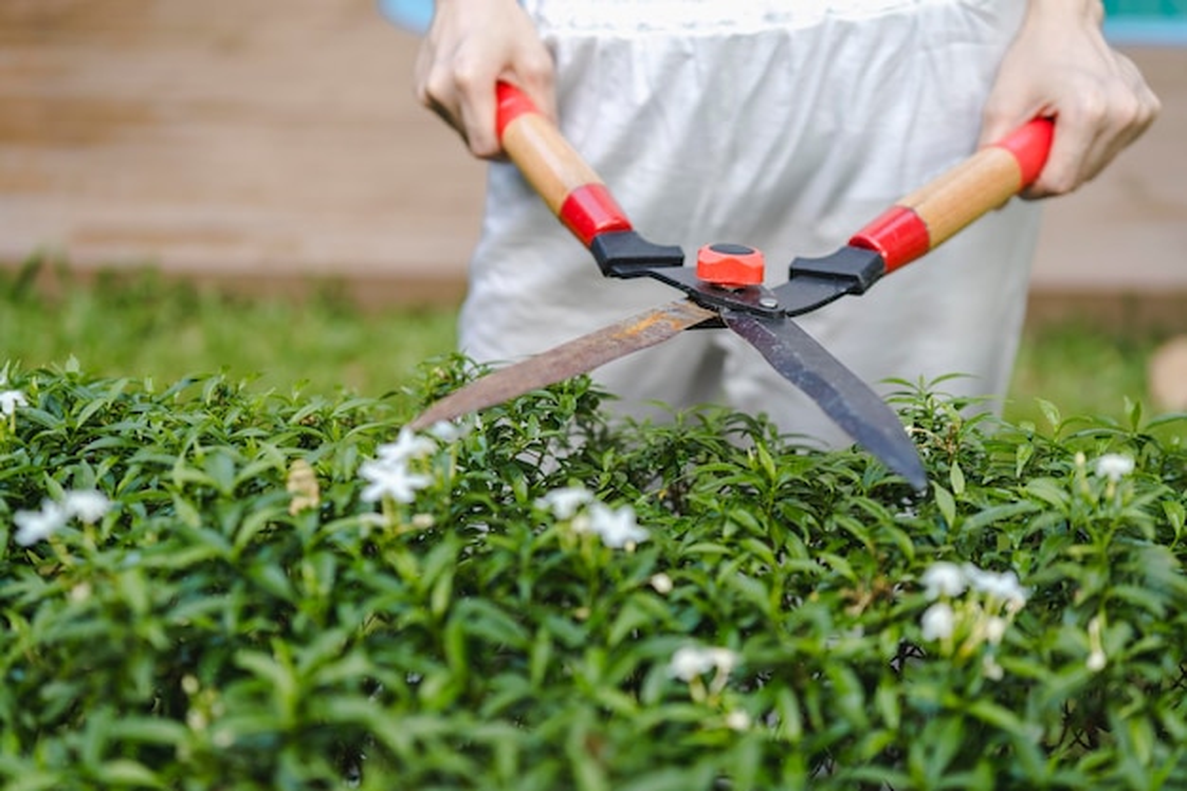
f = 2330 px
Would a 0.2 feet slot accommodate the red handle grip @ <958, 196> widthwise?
yes

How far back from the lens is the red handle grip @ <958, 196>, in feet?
The estimated depth of the red handle grip @ <958, 196> from the camera is 4.9 feet.

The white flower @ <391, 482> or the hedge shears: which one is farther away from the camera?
Given the white flower @ <391, 482> and the hedge shears, the farther one from the lens is the hedge shears.

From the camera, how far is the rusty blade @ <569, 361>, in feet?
Along the camera's viewing axis, the rusty blade @ <569, 361> is 4.4 feet out.

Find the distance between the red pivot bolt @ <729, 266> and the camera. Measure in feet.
Seen from the camera, the red pivot bolt @ <729, 266> lies at a depth of 4.7 feet.

